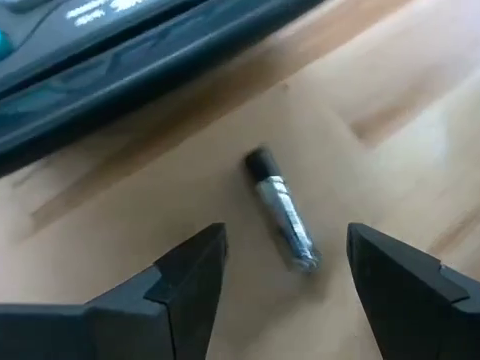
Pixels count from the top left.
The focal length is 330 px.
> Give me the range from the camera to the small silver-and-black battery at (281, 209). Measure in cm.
Roughly 11.0 cm.
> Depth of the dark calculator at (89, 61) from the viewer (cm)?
Roughly 8.7 cm.
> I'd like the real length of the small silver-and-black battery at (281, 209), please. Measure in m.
Roughly 0.047 m.
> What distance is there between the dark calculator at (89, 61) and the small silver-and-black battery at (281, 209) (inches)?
Roughly 2.8 in.
